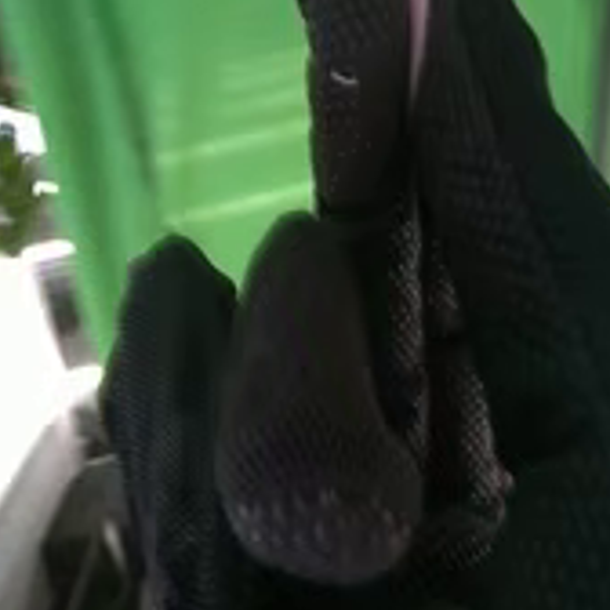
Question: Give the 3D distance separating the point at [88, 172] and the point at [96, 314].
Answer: Around 0.24 m.

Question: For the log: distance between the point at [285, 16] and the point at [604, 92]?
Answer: Best guess: 0.90 m.

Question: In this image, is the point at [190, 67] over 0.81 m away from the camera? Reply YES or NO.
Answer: YES

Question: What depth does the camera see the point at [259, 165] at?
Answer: I'd say 1.24 m.

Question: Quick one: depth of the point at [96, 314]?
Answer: 1.30 m from the camera.

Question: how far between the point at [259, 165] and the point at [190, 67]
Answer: It's about 0.24 m.

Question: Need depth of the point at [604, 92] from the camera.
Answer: Roughly 1.08 m.

